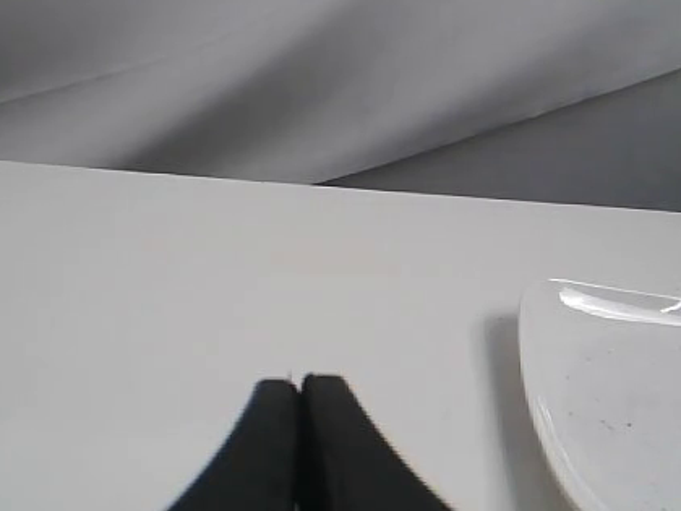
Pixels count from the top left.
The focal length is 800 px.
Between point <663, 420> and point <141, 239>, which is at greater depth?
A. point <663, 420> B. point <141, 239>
B
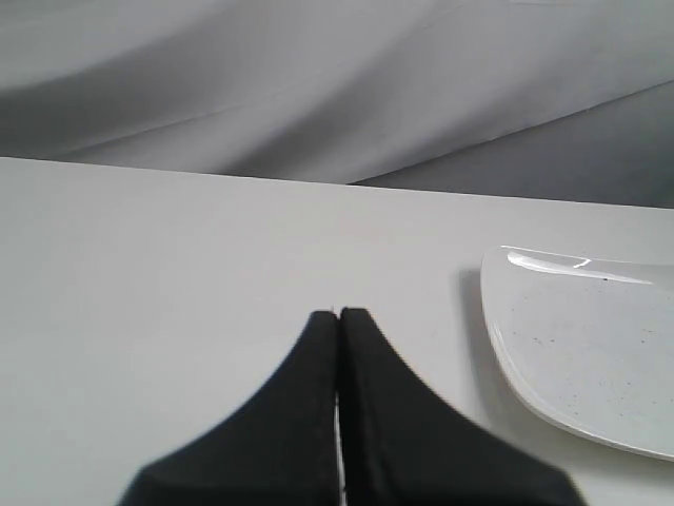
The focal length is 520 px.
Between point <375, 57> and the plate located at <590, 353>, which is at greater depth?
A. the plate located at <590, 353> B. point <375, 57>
B
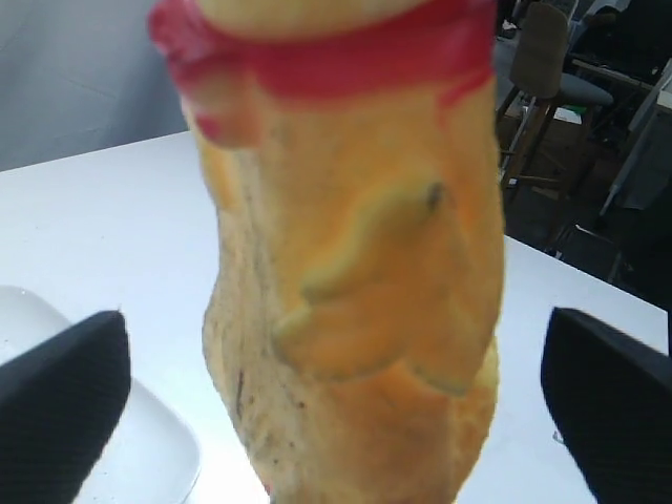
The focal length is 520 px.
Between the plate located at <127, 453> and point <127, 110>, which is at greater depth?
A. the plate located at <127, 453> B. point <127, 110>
B
